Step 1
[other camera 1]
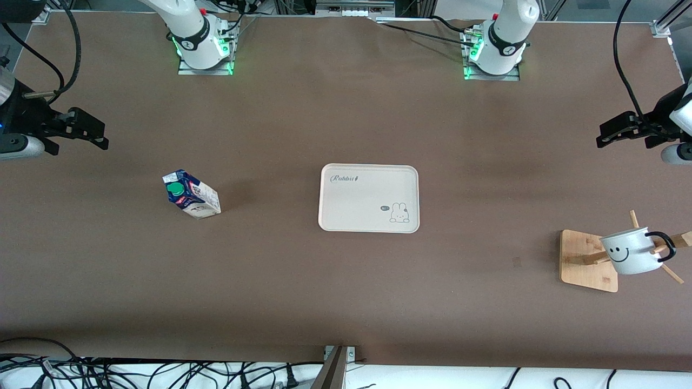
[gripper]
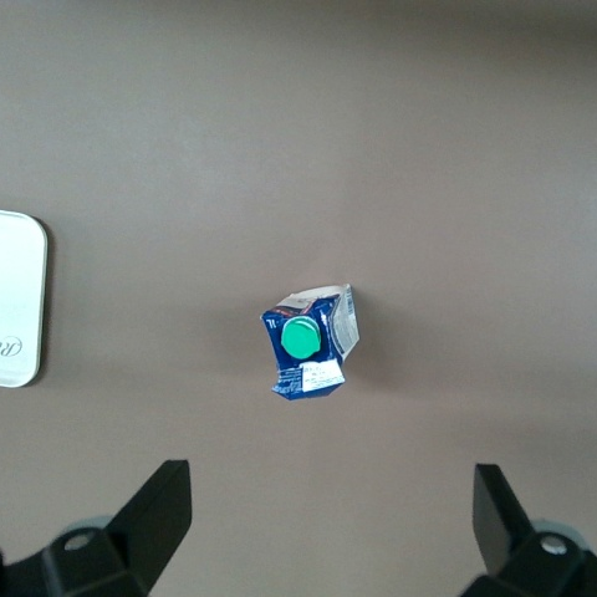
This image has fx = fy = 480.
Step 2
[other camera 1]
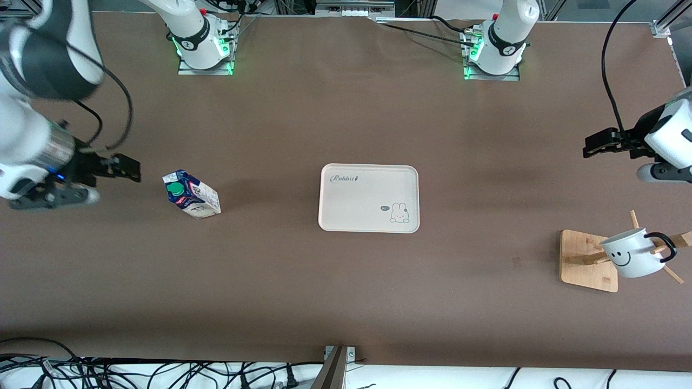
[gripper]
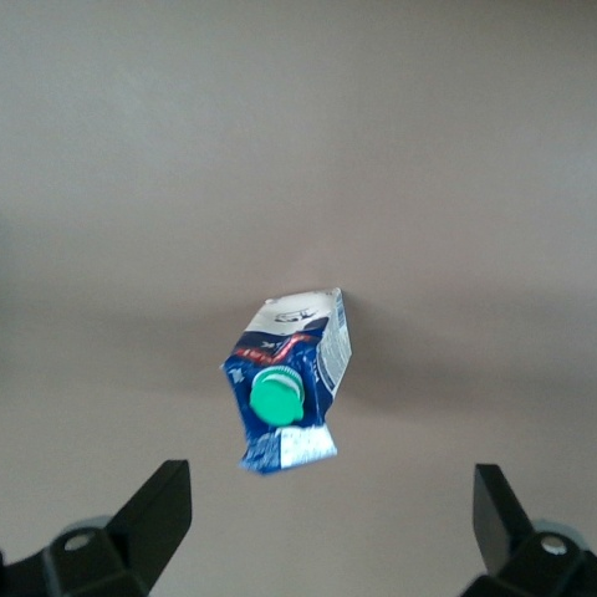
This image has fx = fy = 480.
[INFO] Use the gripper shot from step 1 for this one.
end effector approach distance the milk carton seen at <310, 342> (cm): 24.0
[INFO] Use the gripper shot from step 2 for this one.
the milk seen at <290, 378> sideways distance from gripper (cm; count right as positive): -3.6
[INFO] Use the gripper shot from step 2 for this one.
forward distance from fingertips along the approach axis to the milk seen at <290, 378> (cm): 13.2
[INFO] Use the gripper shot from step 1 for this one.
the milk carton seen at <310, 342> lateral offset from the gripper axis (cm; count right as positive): -3.6
